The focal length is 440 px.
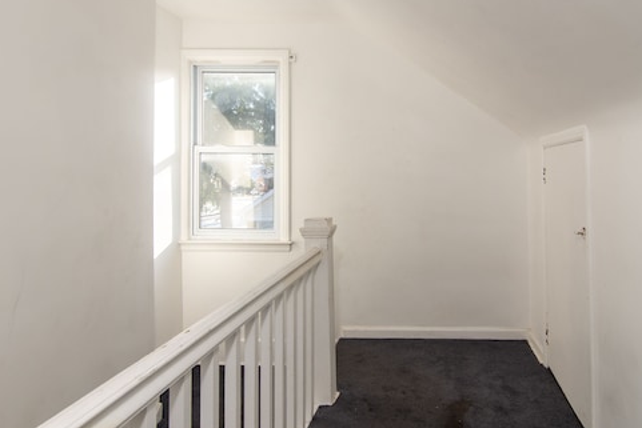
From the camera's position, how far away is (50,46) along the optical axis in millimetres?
1480

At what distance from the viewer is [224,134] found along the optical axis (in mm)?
3210

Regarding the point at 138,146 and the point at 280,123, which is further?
the point at 280,123

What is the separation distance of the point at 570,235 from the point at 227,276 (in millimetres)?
2099

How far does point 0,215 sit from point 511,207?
2996 mm

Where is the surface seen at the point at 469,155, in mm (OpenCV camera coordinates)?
(1024, -404, 3222)

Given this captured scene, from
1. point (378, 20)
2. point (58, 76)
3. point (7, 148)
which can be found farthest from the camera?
point (378, 20)

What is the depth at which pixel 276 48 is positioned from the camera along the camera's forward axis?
3.17 meters

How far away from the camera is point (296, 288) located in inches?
73.2

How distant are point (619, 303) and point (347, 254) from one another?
1.78 metres

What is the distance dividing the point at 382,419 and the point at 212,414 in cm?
130

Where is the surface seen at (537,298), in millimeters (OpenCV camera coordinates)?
(1431, 566, 3067)

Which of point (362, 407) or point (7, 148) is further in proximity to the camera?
point (362, 407)

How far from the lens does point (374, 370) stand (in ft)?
8.93

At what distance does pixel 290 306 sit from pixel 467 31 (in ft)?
4.33

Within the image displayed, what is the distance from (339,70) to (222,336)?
2525mm

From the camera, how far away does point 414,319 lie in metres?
3.28

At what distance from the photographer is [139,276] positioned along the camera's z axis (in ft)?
7.05

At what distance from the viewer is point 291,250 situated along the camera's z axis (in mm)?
3189

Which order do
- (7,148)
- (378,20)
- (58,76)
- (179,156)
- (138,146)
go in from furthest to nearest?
(179,156), (378,20), (138,146), (58,76), (7,148)

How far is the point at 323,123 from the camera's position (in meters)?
3.23

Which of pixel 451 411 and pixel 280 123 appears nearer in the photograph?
pixel 451 411

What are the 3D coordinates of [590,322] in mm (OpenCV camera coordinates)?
(1155, 470, 1997)
